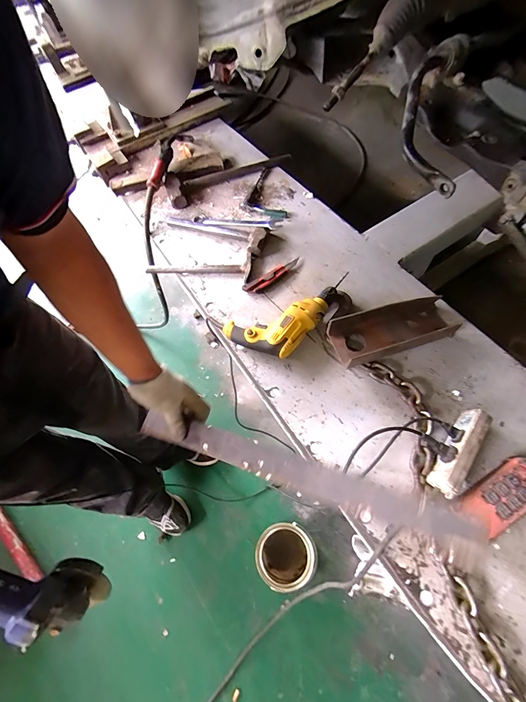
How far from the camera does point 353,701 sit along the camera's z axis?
81.8 cm

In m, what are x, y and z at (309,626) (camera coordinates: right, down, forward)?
(0.135, 0.803, 0.906)

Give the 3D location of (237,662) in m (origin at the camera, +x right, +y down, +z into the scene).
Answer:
(-0.070, 0.866, 0.864)

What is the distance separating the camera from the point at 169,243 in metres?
0.952

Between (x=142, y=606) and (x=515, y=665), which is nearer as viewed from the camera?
(x=515, y=665)

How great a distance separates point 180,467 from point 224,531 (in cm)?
26.4

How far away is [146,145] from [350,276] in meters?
0.968

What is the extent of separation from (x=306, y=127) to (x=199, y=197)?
1.478 m

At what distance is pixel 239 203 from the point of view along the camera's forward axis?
99.9 centimetres

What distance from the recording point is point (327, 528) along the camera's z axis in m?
1.018

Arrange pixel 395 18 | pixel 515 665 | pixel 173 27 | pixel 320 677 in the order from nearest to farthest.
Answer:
pixel 515 665 < pixel 395 18 < pixel 173 27 < pixel 320 677

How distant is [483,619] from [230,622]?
711 millimetres

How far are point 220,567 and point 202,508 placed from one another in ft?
0.599

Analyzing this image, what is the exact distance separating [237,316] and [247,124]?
2256 mm

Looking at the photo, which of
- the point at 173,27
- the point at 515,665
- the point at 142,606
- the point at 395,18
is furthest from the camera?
the point at 142,606

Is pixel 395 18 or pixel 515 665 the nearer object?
pixel 515 665

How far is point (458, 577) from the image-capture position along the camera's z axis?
0.505 meters

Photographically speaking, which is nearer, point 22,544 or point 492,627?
point 492,627

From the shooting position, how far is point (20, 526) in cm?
104.9

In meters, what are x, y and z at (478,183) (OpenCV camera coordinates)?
(0.598, -0.467, 0.863)

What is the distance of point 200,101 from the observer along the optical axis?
130.5 cm

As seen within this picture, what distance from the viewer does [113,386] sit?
0.648 m

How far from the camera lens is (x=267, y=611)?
0.920m
